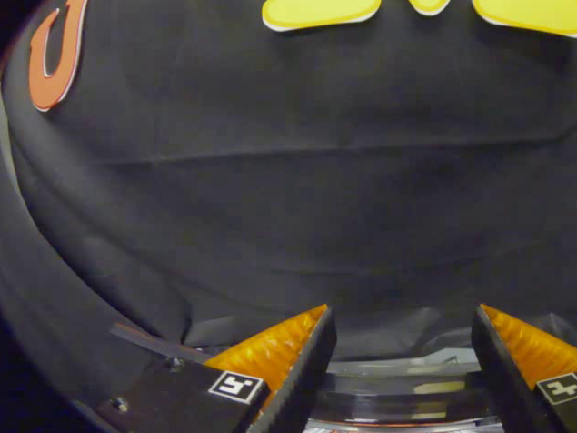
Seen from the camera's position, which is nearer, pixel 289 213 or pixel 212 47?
pixel 212 47

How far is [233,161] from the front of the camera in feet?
1.316

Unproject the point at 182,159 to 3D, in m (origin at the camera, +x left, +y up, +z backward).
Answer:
(0.171, 0.090, -0.419)

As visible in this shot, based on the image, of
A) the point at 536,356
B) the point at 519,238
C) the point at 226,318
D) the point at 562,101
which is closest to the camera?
the point at 536,356

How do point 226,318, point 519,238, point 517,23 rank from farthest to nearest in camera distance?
point 226,318 → point 519,238 → point 517,23

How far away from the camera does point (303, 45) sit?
26.4 centimetres

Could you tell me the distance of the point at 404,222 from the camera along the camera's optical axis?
422 millimetres

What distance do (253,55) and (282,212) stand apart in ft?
0.857

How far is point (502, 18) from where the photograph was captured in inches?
6.69

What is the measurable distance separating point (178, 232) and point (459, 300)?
0.627 metres

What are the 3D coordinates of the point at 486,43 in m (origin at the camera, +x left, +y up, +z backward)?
(-0.187, 0.216, -0.204)

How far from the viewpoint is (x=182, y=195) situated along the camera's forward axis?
47.5cm

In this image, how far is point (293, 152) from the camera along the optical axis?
37.0 cm

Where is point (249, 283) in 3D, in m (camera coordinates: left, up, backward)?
(0.097, -0.166, -0.639)

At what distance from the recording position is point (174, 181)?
0.456 m

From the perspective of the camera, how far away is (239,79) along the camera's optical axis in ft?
1.019

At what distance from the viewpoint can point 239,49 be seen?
282mm

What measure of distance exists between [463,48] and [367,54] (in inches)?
4.16

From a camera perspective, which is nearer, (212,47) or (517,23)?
(517,23)

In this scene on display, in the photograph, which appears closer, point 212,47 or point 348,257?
point 212,47

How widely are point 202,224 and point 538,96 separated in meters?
0.565

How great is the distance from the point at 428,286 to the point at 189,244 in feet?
1.643

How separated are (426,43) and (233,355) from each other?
33.4 cm
